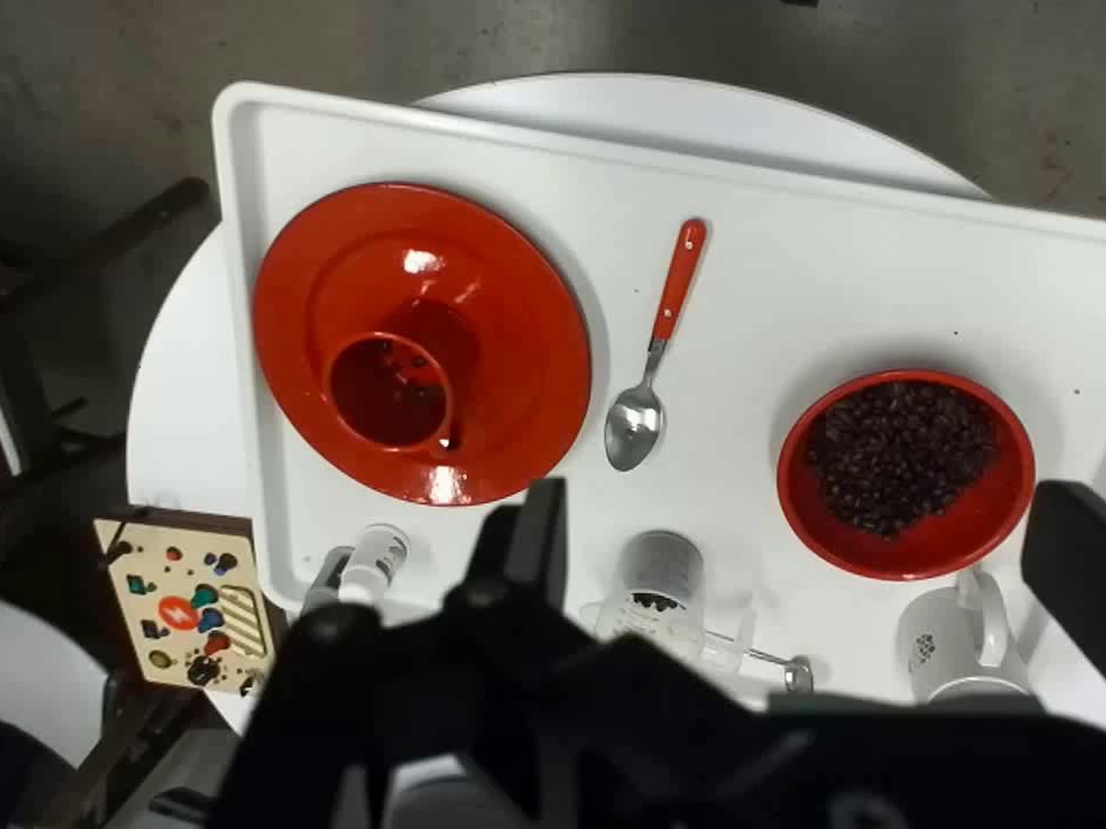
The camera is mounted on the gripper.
**Question:** If the photo were cut along a vertical line running between the red-handled spoon located at [635, 416] and the small white bottle located at [379, 554], which piece would hold the red-handled spoon located at [635, 416], the right or left one?
**Answer:** right

**Question:** If the wrist camera were aimed at the small white bottle located at [379, 554], which way should it pan to aim at the red-handled spoon located at [635, 416], right or left?
**Answer:** right

**Question:** If you stood in front of the camera facing into its lens, which hand would be on the side of the red bowl located at [952, 537]: left or right?
**Answer:** left

